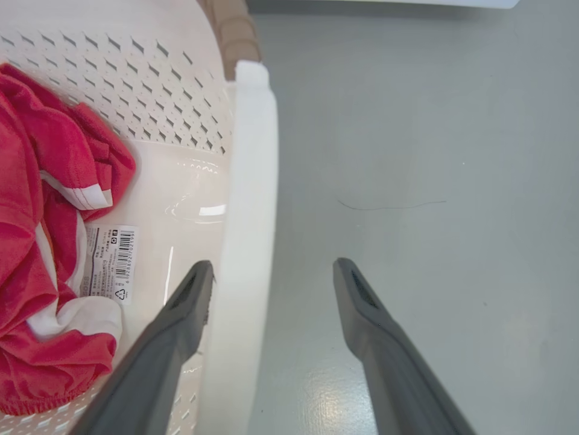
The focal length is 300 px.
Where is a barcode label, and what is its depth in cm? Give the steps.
Position in the image: (108, 277)
Edge pixels: (86, 260), (134, 265)
Apparent span = √((134 − 86)² + (265 − 260)²) = 48 px
Real span ≈ 3.4 cm
Depth = focal length × real span ÷ apparent span = 300 × 3.4 ÷ 48 = 21.2 cm
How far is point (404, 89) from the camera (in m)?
0.216
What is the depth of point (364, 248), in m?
0.211
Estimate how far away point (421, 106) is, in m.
0.213
